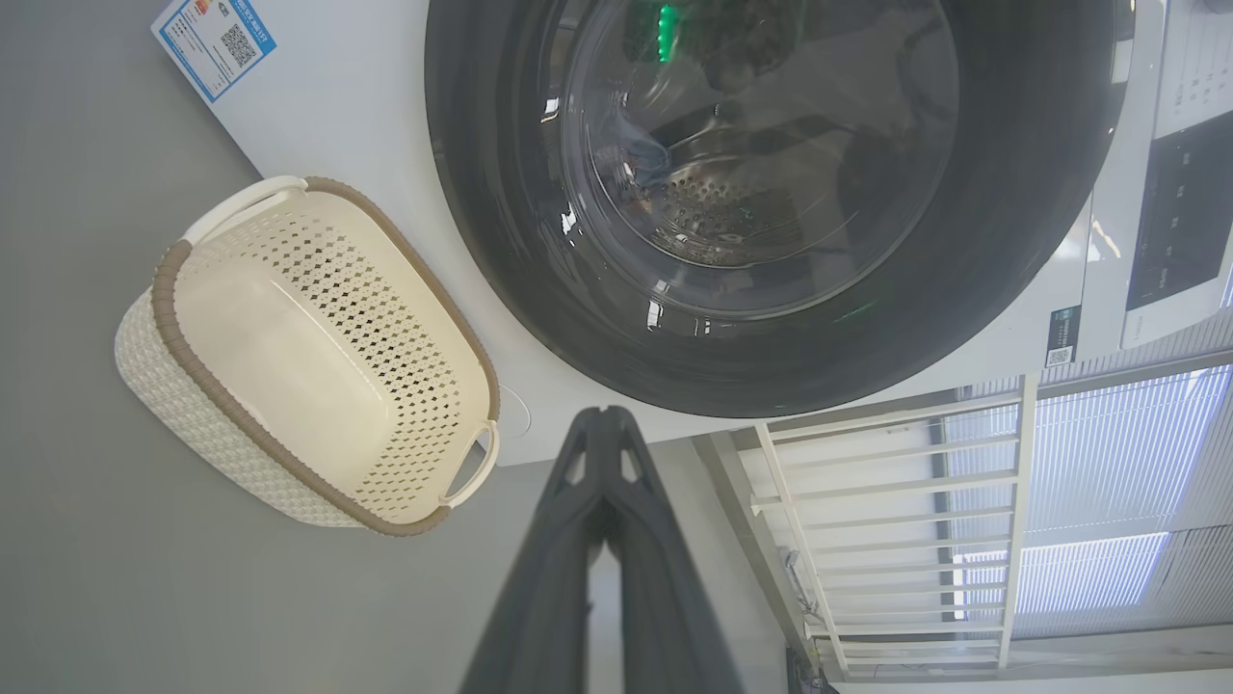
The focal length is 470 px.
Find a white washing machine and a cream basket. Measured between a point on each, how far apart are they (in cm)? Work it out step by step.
White washing machine: at (939, 239), depth ≈ 34.2 cm
Cream basket: at (301, 358), depth ≈ 47.0 cm
Difference in the image plane ≈ 56.3 cm
Depth difference = 47.0 - 34.2 = 12.8 cm
Distance = √(difference in the image plane² + depth difference²) = √(56.3² + 12.8²) = 57.7 cm
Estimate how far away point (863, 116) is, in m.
0.347
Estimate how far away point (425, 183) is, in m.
0.421
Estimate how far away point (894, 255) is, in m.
0.365
